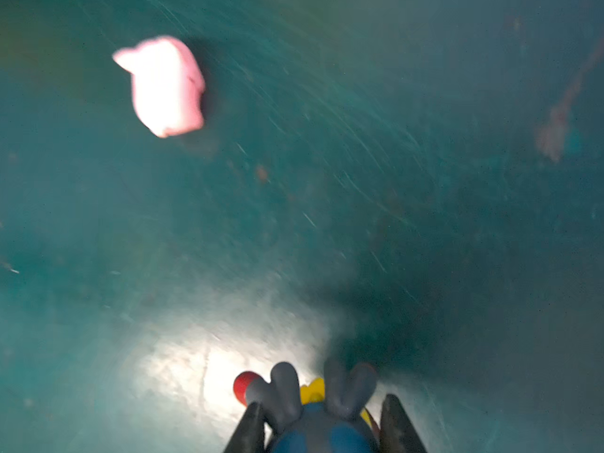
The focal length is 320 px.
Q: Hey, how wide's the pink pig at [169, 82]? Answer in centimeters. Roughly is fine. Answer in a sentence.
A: The physical width of the pink pig at [169, 82] comes out to 4 centimeters.
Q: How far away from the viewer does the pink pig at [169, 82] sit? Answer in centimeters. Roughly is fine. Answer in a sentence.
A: The pink pig at [169, 82] is at a depth of 15 centimeters.
